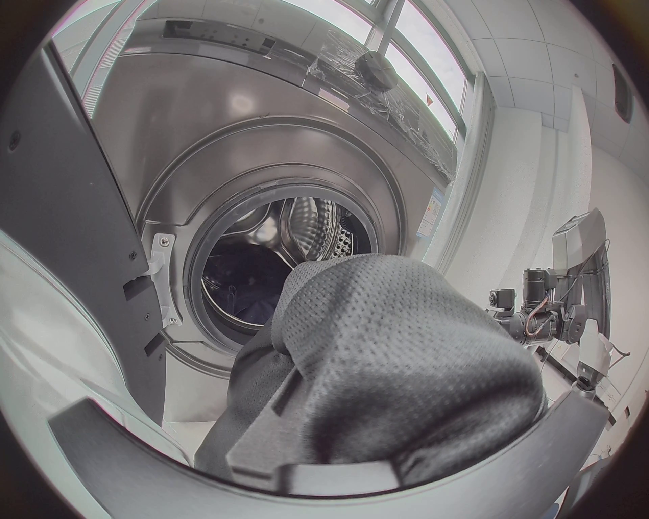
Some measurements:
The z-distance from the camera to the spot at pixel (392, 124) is 20cm.
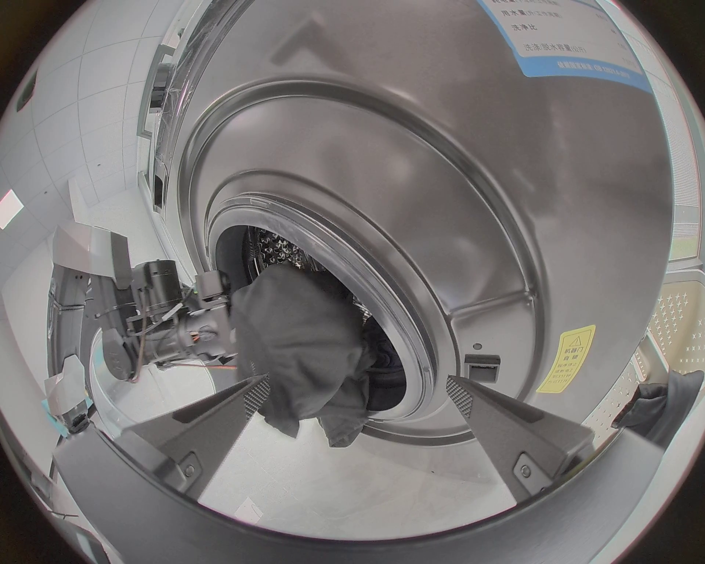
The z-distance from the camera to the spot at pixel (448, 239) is 7cm.
